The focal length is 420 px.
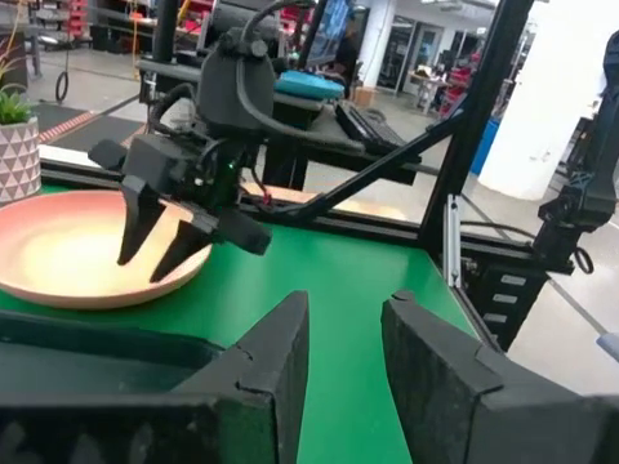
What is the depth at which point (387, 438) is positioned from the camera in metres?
0.360

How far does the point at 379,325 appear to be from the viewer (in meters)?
0.506

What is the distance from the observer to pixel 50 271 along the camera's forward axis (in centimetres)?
45.1

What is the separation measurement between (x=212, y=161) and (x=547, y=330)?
8.485 ft

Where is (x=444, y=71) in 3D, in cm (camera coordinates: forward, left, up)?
(503.2, -162.0, 193.2)

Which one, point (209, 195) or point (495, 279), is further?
point (495, 279)

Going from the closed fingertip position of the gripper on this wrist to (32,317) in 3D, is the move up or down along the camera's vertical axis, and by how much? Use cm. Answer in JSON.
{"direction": "down", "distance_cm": 5.5}

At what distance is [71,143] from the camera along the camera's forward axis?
2947mm

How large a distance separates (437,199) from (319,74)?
66.0 centimetres

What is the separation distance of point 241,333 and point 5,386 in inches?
8.01

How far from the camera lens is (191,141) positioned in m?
0.368

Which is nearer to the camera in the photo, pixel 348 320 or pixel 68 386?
pixel 68 386

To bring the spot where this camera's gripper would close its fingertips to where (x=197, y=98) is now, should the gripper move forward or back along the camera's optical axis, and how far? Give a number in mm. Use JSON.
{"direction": "forward", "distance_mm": 205}

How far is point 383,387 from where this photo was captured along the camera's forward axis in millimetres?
415

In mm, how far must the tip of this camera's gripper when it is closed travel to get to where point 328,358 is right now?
343

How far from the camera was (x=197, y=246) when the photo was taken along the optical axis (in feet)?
1.270

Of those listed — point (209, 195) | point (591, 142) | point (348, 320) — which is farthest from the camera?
point (591, 142)

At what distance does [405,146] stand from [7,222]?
0.578 metres

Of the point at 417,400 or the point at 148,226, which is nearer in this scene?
the point at 417,400

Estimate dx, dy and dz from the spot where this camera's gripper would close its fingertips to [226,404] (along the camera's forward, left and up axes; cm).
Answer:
(-7.1, 1.7, 0.5)

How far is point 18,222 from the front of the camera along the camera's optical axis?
0.489 metres

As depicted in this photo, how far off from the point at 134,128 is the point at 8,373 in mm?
3602

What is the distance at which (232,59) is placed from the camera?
0.313 metres

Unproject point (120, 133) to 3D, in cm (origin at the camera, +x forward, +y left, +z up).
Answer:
(337.6, 153.4, 80.0)

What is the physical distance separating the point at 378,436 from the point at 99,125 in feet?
12.153

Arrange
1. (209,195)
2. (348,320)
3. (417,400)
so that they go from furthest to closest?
(348,320) → (209,195) → (417,400)

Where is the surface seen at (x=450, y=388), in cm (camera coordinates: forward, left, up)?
(6.6, -2.2, -2.5)
